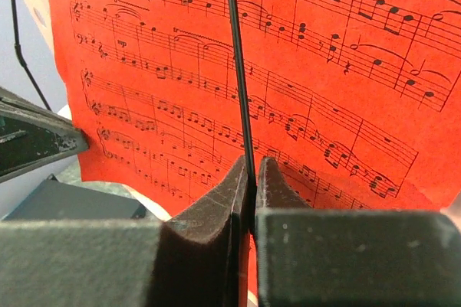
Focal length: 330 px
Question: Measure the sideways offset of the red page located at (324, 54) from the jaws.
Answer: Best guess: 2.4 cm right.

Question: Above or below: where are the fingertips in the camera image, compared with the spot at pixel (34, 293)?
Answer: In the camera image, the fingertips are above the spot at pixel (34, 293).

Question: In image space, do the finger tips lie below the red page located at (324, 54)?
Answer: Yes.

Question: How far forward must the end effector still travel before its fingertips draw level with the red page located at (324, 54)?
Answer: 0.9 cm ahead.

